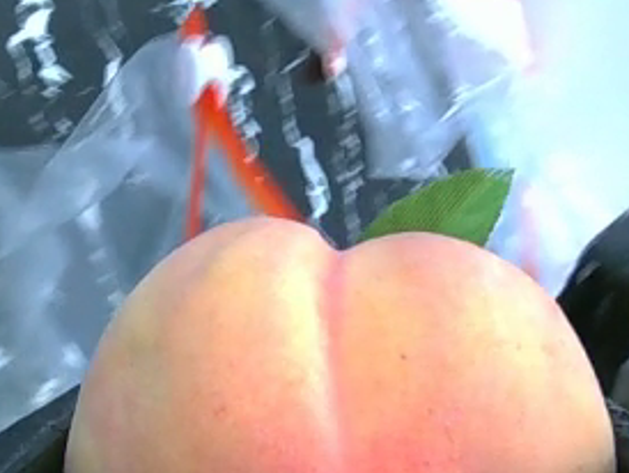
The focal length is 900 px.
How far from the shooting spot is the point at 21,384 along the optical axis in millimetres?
422

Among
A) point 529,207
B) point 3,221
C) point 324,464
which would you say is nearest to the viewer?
point 324,464

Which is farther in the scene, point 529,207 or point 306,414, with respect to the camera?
point 529,207

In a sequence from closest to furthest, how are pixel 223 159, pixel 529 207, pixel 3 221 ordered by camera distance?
pixel 3 221
pixel 223 159
pixel 529 207

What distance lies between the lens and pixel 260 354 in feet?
0.34

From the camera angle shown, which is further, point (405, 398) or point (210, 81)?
point (210, 81)

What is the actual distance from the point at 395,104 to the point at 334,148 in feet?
0.26

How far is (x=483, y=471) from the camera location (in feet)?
0.33

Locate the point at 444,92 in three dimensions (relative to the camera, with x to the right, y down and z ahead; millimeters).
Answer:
(103, -112, 710)

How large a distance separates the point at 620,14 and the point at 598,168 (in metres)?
0.13

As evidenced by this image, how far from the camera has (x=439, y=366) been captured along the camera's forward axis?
0.344ft

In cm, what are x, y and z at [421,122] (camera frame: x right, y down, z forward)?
(8.2, -8.6, 69.0)

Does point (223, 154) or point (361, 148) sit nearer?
point (223, 154)

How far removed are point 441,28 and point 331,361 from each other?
66.1cm

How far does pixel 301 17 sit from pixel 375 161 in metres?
0.11

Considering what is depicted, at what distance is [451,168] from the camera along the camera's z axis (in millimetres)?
721

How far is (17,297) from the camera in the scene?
432 millimetres

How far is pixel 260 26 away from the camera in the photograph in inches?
23.67

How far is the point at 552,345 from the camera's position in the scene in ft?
0.37

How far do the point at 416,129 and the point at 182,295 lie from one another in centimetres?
58.7

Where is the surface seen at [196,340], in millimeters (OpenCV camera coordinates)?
(-14, 13, 108)

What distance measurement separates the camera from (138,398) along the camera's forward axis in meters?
0.11

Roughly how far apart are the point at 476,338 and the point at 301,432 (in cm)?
2.4
